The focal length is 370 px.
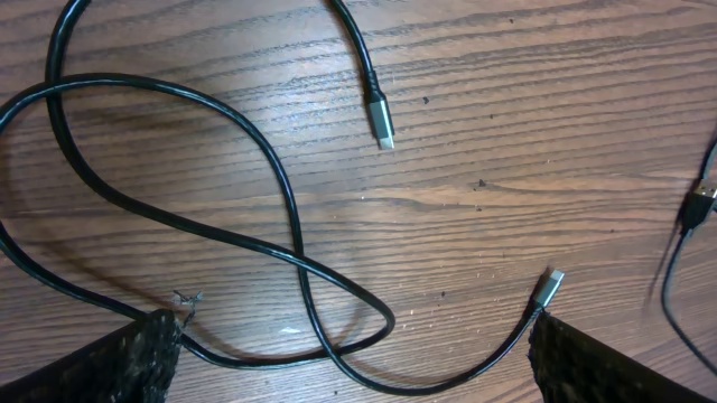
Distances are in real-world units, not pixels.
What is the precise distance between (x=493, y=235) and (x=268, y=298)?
6.01 inches

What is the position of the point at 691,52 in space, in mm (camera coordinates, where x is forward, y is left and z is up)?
(268, -247, 112)

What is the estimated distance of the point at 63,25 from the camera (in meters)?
0.149

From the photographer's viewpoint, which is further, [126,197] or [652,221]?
[652,221]

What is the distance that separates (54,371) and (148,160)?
132mm

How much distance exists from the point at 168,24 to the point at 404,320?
0.697 feet

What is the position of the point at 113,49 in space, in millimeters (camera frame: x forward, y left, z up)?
(160, 109, 68)

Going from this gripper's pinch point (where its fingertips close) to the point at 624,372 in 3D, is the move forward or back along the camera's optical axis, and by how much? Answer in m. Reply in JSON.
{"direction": "back", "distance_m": 0.031}

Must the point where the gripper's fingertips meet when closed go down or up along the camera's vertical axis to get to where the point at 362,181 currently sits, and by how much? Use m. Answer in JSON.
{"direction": "up", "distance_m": 0.045}

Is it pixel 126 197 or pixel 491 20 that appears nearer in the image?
pixel 126 197

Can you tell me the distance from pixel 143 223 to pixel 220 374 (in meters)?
0.098

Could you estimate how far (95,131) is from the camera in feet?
0.539

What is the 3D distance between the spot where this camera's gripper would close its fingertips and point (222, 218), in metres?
0.121

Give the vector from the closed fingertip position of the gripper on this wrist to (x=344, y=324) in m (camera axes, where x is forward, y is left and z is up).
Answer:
(0.132, 0.008, -0.043)

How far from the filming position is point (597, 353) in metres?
0.071

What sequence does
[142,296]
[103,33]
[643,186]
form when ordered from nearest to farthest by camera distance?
[103,33] → [142,296] → [643,186]

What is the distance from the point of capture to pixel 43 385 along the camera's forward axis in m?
0.058

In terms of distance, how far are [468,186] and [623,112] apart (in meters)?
0.136

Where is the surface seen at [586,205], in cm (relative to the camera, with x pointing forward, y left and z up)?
(26.9, -16.9, -0.2)

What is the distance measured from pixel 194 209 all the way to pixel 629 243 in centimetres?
32.4

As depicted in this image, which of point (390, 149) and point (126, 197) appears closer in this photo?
point (126, 197)

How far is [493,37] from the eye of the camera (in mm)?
216

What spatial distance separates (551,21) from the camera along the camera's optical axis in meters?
0.226

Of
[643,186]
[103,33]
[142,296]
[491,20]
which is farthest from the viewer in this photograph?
[643,186]

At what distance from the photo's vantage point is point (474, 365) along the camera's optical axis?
27.0cm

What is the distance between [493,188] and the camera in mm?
240

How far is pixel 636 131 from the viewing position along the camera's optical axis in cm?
26.9
